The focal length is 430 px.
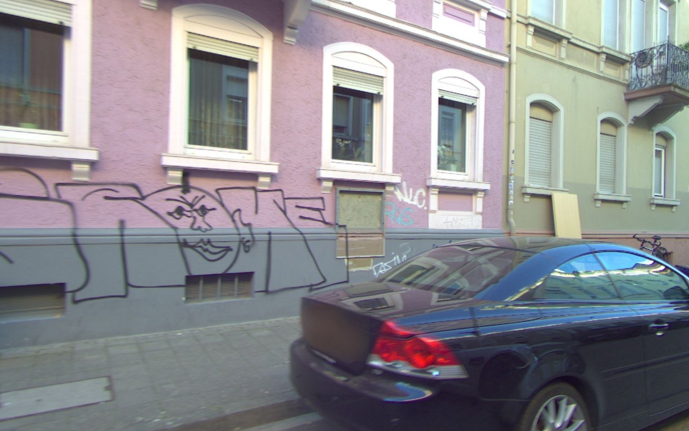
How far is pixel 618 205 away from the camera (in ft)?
34.9

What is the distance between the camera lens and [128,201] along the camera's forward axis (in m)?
5.00

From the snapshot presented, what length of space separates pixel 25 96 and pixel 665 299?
6652mm

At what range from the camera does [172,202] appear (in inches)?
207

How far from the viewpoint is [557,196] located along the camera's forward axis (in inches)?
358

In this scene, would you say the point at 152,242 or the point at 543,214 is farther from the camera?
the point at 543,214

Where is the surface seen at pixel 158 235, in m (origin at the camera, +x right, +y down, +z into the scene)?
(-2.20, 0.22, 5.11)

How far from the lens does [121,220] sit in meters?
4.94

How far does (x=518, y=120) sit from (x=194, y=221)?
6.54 meters

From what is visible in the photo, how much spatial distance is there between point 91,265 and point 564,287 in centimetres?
463

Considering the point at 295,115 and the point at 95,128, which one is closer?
the point at 95,128

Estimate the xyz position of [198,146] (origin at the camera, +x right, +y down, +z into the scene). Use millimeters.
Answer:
(-1864, -854, 5528)

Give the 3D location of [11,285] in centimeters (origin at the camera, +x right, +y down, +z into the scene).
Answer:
(-338, 68, 438)

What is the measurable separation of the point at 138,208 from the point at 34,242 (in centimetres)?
106

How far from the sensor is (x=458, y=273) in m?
2.83

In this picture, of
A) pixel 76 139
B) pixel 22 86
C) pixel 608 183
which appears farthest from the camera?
pixel 608 183

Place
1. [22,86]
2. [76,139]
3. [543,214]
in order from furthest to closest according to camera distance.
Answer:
[543,214], [22,86], [76,139]

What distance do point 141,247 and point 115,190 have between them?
2.25 ft

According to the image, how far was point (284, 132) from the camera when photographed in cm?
599

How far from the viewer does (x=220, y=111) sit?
20.4 feet

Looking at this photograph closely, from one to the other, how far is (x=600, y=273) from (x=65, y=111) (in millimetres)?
5274

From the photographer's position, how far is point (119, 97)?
4866 millimetres

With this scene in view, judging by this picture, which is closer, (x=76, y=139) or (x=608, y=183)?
(x=76, y=139)
